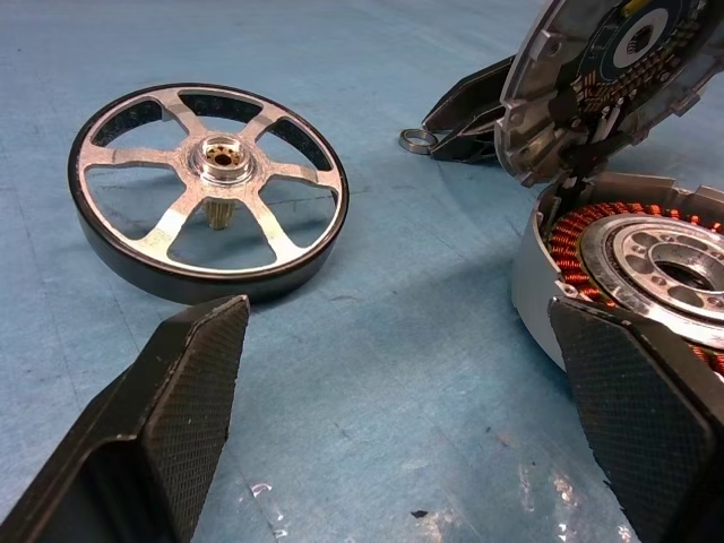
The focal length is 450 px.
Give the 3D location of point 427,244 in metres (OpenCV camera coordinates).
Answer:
(0.026, -0.012, 0.170)

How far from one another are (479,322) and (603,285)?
0.038 meters

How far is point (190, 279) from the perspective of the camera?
120 mm

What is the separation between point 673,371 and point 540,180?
95mm

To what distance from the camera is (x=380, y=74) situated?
304 millimetres

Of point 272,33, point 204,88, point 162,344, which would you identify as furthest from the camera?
point 272,33

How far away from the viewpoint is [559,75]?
0.122m

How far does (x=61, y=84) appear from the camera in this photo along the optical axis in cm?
23.0

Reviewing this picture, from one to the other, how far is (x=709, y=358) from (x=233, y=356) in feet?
0.376

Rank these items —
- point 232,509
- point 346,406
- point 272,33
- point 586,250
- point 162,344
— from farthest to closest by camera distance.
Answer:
point 272,33, point 586,250, point 346,406, point 232,509, point 162,344

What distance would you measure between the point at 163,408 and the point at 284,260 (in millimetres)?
73

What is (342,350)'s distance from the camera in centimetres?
12.9

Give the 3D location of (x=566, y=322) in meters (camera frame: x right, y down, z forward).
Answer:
(0.045, 0.010, 0.098)

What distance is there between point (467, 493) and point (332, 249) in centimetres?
8.3

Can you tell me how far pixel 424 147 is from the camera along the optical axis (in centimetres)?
22.1

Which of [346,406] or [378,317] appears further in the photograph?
[378,317]

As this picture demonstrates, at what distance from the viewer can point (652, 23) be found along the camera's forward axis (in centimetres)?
12.3

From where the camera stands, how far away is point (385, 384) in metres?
0.122

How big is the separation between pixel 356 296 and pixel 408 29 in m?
0.346

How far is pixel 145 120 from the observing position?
0.527 ft

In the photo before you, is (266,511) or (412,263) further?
(412,263)

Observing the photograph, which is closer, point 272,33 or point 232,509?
point 232,509

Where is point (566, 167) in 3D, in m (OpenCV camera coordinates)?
(0.070, -0.037, 0.150)
